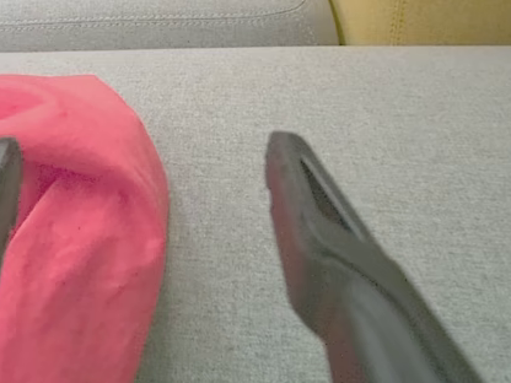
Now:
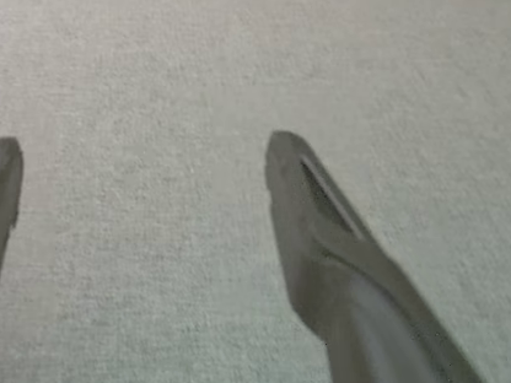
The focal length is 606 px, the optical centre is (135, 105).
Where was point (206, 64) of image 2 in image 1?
[337, 145]
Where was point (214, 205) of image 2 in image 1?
hidden
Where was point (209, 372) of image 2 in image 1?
out of view
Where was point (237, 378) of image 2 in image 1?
out of view
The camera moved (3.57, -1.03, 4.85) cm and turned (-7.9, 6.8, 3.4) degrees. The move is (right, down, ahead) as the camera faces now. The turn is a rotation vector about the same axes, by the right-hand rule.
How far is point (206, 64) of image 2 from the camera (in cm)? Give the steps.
Same point in image 1: (337, 145)
Lens distortion: small
Corrected for the turn = (337, 145) rotated by (7.9, -6.8, -3.4) degrees = (259, 52)
Shift in x = 259 - 206 = 53 px
Pixels from centre = 259 - 135 = 124 px
Depth = (focal length · move right - pixels from centre · move ahead) / shift = (606 · 3.57 - 124 · 4.85) / 53 = (2163.42 - 601.4) / 53 = 1562.02 / 53 = 29.5 cm
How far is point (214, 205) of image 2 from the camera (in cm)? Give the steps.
Same point in image 1: hidden, so can't triangulate
Estimated depth ≈ 22.9 cm
